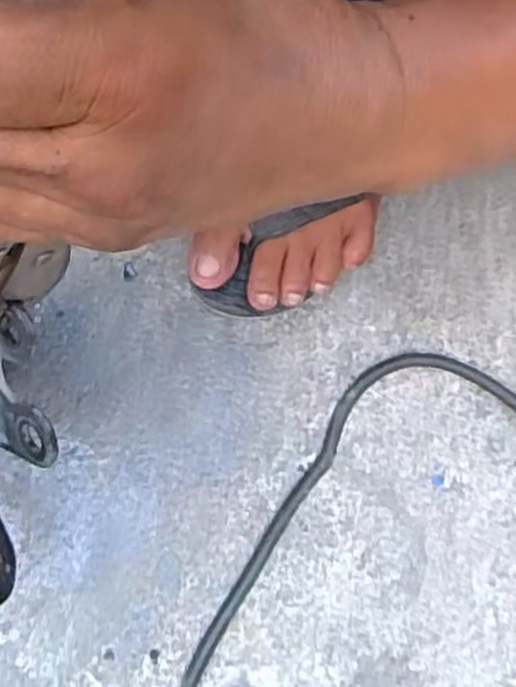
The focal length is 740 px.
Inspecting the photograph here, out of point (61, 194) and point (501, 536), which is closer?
point (61, 194)

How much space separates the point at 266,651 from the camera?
1.545ft

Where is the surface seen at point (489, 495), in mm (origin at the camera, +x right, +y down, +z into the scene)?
(130, 80, 495)

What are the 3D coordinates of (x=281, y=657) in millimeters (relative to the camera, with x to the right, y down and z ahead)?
(7, 164, 471)

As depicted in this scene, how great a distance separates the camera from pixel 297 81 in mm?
175

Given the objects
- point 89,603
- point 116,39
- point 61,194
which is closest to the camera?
point 116,39

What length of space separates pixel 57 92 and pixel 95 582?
0.374m

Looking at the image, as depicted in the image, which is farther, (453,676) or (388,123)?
(453,676)

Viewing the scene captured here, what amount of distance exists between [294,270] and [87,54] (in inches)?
13.12

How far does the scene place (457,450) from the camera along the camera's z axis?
19.47 inches

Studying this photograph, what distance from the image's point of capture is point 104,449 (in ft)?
1.535

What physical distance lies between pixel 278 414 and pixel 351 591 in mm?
101

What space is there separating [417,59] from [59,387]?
33.9 cm

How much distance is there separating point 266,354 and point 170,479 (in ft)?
0.310

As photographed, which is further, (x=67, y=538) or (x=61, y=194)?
(x=67, y=538)

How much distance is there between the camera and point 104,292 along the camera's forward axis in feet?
1.573

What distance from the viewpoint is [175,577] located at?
46.8 cm

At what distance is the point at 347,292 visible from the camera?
19.67 inches

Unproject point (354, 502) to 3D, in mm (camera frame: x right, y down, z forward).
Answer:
(52, 86, 484)

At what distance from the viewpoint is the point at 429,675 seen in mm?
480

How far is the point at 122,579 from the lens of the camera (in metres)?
0.465

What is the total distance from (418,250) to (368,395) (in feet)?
0.327

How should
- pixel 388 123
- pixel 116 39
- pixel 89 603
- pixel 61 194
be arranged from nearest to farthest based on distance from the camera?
pixel 116 39 → pixel 61 194 → pixel 388 123 → pixel 89 603
